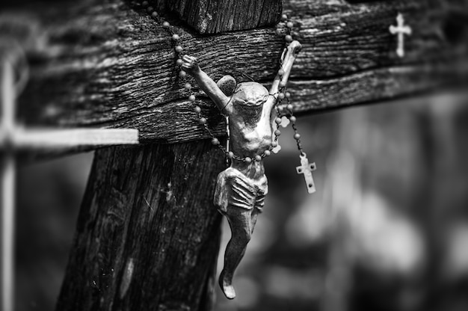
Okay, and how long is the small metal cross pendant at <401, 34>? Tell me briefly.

50 mm, roughly.

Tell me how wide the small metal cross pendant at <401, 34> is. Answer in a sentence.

My estimate is 21 mm.

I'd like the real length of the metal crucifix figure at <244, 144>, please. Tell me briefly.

246 mm, roughly.

